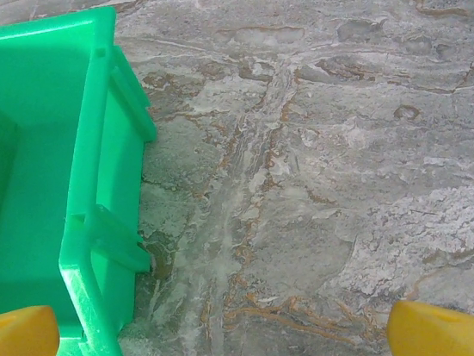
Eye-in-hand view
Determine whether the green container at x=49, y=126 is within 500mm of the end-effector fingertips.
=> Yes
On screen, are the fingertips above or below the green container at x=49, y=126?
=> Below
